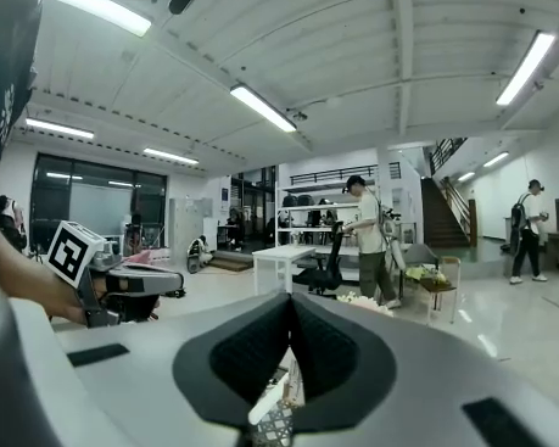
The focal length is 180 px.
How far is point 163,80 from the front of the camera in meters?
1.685

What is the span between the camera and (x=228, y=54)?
1.420 m

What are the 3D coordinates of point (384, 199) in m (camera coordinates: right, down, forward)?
(1.902, -0.417, 3.017)

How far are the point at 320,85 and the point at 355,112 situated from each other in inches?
35.28

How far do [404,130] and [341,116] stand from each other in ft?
3.760

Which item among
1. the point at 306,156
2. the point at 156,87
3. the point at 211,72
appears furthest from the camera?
the point at 306,156

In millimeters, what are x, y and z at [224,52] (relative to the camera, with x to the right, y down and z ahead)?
(-597, -1730, 1398)

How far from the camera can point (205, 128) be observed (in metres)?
2.992

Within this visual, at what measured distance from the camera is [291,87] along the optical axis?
1979mm

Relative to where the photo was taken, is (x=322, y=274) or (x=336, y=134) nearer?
(x=322, y=274)

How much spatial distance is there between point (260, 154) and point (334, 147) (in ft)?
6.042

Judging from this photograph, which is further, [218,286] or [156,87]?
[218,286]

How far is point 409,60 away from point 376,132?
2026 millimetres

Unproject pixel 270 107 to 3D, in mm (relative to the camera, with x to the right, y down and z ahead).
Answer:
(-115, -1362, 1919)

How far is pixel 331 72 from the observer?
1.675 meters

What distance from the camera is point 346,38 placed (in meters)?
1.174

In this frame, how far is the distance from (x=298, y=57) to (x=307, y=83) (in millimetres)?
437

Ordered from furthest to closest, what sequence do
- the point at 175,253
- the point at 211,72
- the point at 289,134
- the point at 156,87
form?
the point at 175,253, the point at 289,134, the point at 156,87, the point at 211,72

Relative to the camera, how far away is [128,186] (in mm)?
4226

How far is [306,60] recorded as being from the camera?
4.975 ft

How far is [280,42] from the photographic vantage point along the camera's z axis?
4.219 feet

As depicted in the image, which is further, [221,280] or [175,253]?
[175,253]

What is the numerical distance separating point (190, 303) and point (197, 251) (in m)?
2.232
